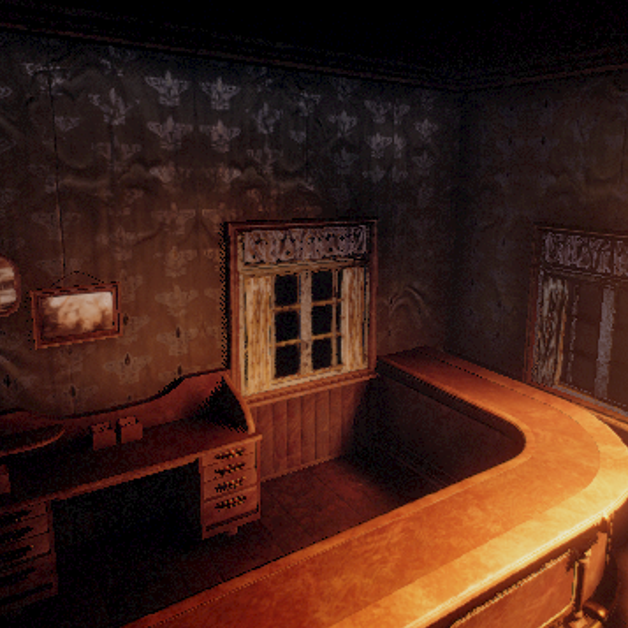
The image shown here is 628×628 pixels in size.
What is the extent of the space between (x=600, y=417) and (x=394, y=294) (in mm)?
2287

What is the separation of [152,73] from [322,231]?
194 cm

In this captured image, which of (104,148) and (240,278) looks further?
(240,278)

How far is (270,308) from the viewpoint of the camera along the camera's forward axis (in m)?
5.23

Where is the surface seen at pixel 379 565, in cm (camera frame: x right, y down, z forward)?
(34, 125, 292)

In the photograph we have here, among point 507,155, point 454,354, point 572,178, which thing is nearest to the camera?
point 572,178

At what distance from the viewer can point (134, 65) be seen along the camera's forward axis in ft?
13.7

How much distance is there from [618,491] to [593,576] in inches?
23.0

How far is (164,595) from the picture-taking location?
4.19 m

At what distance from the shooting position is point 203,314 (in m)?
4.89

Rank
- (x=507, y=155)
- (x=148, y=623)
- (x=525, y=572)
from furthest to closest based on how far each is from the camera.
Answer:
(x=507, y=155) > (x=525, y=572) > (x=148, y=623)

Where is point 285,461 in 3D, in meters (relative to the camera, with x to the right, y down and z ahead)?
(-0.25, 1.40, 5.62)

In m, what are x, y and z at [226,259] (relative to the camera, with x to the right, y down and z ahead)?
(-0.73, -0.48, 4.84)

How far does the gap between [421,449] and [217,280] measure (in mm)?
2551

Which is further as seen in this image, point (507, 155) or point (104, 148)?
point (507, 155)

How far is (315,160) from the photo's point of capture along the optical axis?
5080 millimetres

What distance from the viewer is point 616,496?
338 centimetres

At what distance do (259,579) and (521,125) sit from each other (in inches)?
176

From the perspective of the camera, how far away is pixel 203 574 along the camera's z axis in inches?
172

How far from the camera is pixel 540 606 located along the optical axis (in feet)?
10.6

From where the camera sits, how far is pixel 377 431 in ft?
20.2

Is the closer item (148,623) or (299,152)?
(148,623)

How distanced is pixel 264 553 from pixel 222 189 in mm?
2901
